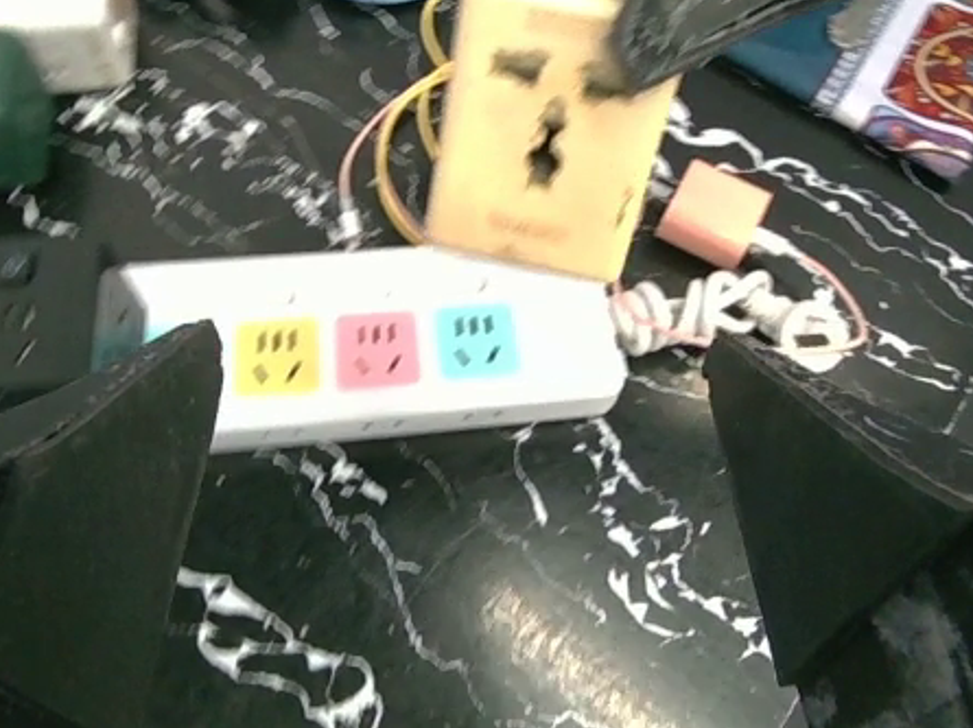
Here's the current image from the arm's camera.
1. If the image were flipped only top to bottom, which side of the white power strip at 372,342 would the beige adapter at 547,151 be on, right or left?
right
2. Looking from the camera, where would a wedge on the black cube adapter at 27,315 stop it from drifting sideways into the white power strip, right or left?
right
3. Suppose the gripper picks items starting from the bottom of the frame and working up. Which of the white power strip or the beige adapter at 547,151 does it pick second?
the beige adapter
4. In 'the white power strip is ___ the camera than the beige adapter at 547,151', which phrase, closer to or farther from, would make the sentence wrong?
closer to
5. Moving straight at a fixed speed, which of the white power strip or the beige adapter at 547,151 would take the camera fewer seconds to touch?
the beige adapter
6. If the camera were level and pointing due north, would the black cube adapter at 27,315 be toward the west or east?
west
